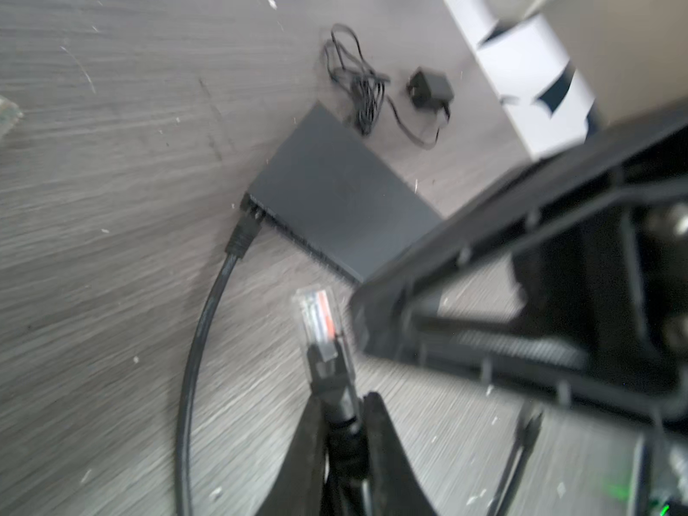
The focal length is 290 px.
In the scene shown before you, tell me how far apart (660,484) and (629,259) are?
0.502 metres

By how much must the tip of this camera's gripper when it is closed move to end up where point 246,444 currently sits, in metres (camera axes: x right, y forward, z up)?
(-0.050, 0.058, -0.044)

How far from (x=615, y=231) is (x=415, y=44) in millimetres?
427

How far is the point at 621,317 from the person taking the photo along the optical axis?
66 millimetres

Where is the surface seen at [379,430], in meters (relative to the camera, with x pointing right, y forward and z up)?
(0.009, 0.074, -0.040)

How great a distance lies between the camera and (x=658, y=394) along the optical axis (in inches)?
2.38

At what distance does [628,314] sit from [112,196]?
211 millimetres

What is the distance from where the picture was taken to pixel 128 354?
13.9cm

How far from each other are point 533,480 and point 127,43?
443 mm

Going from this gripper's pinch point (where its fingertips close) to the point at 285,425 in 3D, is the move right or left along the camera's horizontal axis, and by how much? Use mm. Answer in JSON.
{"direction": "left", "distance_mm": 32}

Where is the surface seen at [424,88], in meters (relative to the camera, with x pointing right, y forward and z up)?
(0.092, 0.326, 0.182)

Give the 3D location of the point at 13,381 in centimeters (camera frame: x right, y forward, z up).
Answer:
(-13.3, 11.7, -4.6)

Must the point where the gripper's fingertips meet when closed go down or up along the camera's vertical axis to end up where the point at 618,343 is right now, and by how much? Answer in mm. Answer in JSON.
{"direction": "up", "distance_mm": 29}

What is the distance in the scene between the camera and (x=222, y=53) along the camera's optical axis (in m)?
0.216

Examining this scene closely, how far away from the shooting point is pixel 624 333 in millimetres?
66

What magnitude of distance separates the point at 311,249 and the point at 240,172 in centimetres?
7.0

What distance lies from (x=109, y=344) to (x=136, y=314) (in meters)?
0.016

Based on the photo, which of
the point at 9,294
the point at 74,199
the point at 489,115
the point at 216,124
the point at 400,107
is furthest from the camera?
the point at 489,115

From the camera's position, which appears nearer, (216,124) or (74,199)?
(74,199)

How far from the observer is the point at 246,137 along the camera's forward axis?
0.206 meters

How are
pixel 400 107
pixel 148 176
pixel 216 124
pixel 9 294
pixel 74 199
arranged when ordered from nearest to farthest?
pixel 9 294, pixel 74 199, pixel 148 176, pixel 216 124, pixel 400 107

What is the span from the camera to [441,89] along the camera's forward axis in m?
0.335

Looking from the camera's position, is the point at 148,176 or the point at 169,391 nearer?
the point at 169,391

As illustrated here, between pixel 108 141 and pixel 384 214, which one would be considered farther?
pixel 384 214

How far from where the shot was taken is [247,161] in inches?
7.91

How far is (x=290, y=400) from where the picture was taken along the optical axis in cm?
17.2

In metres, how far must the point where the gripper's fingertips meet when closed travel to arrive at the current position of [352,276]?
0.103
